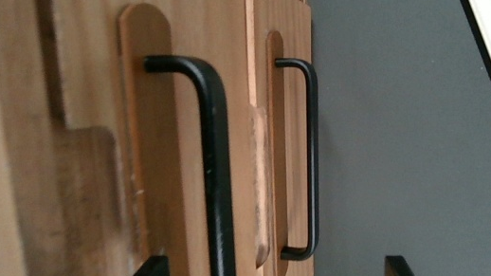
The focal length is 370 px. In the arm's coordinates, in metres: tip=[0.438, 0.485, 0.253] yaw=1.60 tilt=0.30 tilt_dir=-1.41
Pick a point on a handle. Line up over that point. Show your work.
Handle: at (297, 254)
Spot straight below the gripper: (360, 144)
Error right in the image: about -0.035 m
Error up in the image: about -0.071 m
Image right, in the arm's axes = (cos(yaw), sin(yaw)) = (cos(1.60), sin(1.60)) = (-0.029, 1.000)
Image up, in the arm's axes = (-sin(yaw), cos(yaw)) = (-1.000, -0.029)
Move = error right * image right + error up * image up = -0.035 * (-0.029, 1.000) + (-0.071) * (-1.000, -0.029) = (0.072, -0.033) m
Target = tip + move = (0.438, 0.485) + (0.072, -0.033) = (0.510, 0.452) m
Distance to move = sqrt(0.072^2 + (-0.033)^2) = 0.079 m
Already lined up (within 0.02 m)? 0.079 >= 0.02, so no
